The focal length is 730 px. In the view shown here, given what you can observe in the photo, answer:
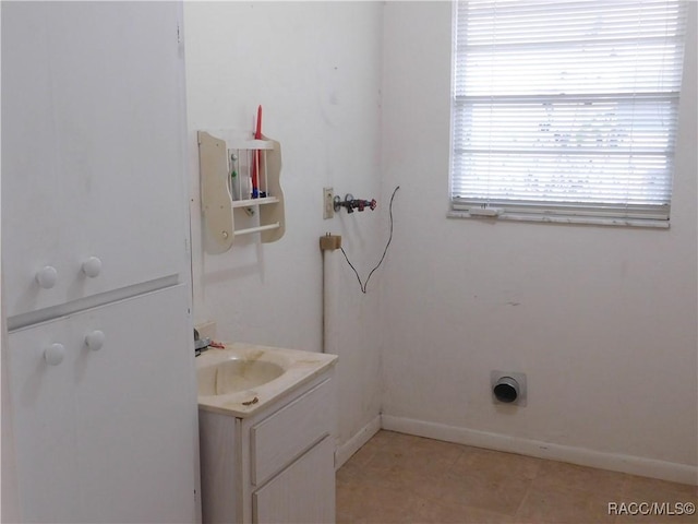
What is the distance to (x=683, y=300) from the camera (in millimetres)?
2977

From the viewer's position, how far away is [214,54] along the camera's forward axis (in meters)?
2.21

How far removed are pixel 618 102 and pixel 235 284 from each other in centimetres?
175

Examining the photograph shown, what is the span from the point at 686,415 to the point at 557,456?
57 cm

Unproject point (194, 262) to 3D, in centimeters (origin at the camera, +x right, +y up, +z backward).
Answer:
(-46, 0, -219)

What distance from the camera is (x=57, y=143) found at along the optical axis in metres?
1.28

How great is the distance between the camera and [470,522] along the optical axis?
2742mm

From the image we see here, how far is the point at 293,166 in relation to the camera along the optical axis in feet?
8.79

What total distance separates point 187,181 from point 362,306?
1.78m

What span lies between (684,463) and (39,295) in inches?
109

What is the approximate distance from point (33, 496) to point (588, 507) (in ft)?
7.38

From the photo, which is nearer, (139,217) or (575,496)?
(139,217)

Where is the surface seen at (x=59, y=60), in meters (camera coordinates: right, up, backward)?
(-0.50, 0.35, -1.27)

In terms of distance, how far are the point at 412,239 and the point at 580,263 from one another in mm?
758

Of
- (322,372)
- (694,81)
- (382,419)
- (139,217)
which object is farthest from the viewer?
(382,419)

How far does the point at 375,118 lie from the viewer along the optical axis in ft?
10.9

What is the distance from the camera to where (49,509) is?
4.31 feet

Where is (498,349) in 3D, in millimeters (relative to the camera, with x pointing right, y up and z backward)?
(683, -400, -3318)

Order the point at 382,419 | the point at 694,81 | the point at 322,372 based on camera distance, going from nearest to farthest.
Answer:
the point at 322,372 < the point at 694,81 < the point at 382,419

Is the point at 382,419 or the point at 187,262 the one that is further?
the point at 382,419

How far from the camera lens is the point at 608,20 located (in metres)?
2.95

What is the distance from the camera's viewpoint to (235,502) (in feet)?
5.80

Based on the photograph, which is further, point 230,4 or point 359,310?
point 359,310
